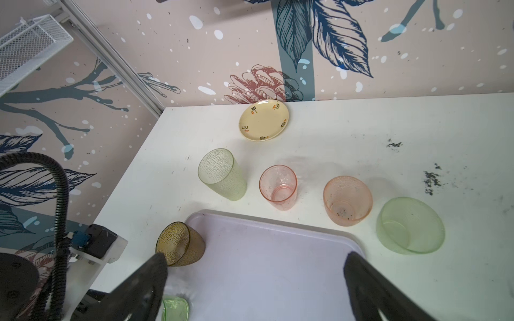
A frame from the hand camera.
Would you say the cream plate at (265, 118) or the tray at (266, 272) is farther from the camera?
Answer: cream plate
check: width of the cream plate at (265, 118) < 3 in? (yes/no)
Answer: no
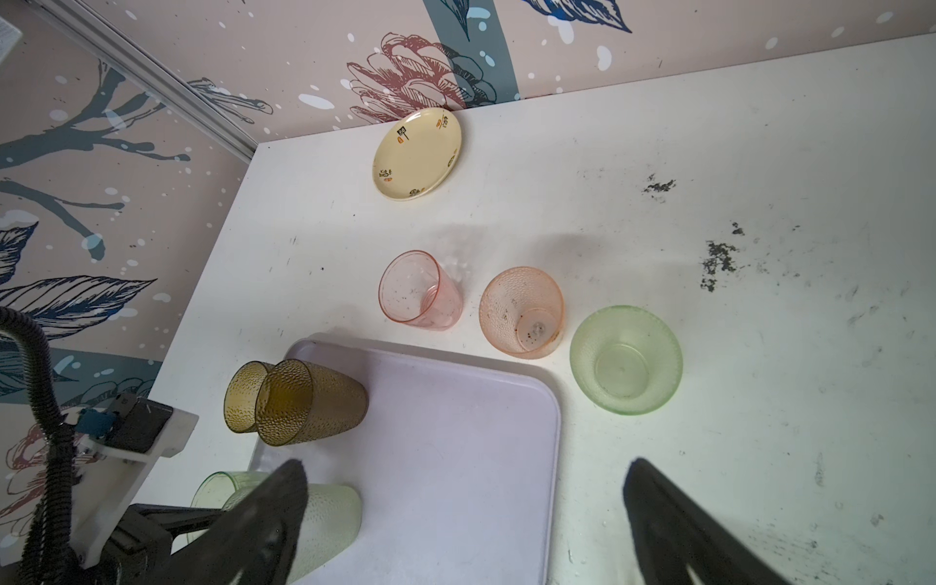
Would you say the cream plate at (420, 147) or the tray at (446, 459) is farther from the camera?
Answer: cream plate
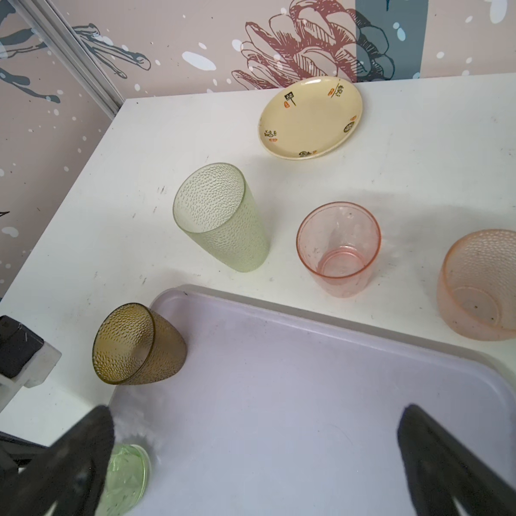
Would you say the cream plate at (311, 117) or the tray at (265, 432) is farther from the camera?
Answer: cream plate
